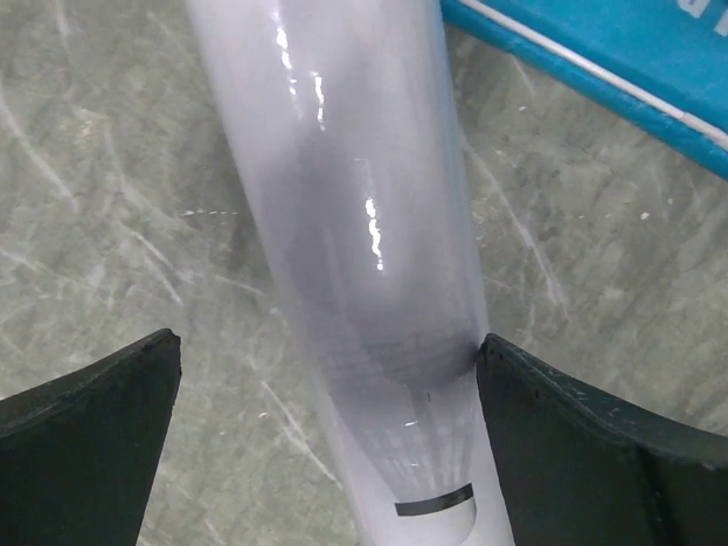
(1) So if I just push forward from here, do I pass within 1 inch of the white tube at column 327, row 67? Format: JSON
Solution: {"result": false}
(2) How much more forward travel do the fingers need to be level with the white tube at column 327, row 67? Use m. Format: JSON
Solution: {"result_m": 0.04}
